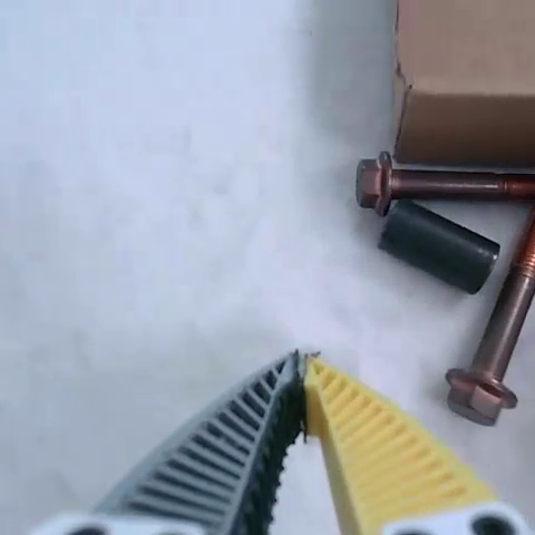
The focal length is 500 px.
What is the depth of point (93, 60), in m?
0.194
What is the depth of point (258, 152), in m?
0.182
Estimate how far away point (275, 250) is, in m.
0.170
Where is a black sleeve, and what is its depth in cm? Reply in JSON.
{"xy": [438, 246], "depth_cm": 15.3}
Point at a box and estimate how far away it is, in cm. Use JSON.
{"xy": [531, 112], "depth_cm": 14.8}
